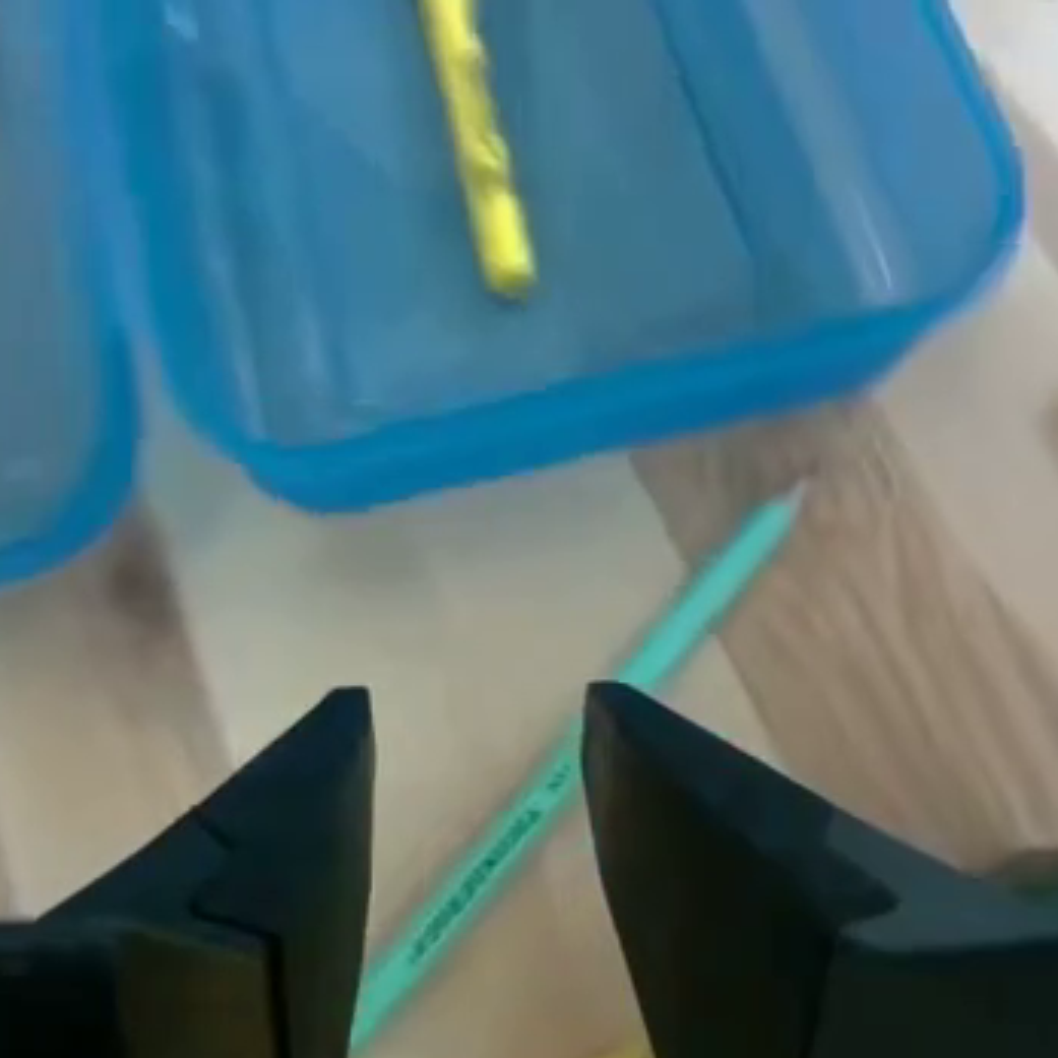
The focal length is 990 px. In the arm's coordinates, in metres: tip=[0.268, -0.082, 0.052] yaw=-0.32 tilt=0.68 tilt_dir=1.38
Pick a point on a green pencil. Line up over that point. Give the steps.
Green pencil: pixel (446, 916)
Where the gripper would land: (482, 788)
Offset right in the image ~ -0.007 m
Offset up in the image ~ -0.021 m
Image right, in the arm's axes = (cos(yaw), sin(yaw)) = (cos(-0.32), sin(-0.32)) = (0.949, -0.315)
Image up, in the arm's axes = (-sin(yaw), cos(yaw)) = (0.315, 0.949)
Move = offset right * image right + offset up * image up = -0.007 * (0.949, -0.315) + (-0.021) * (0.315, 0.949) = (-0.013, -0.018) m
Goal = tip + move = (0.268, -0.082) + (-0.013, -0.018) = (0.255, -0.100) m
Distance to move = sqrt((-0.013)**2 + (-0.018)**2) = 0.022 m
Lined up to begin with (within 0.02 m)? 0.022 >= 0.02, so no
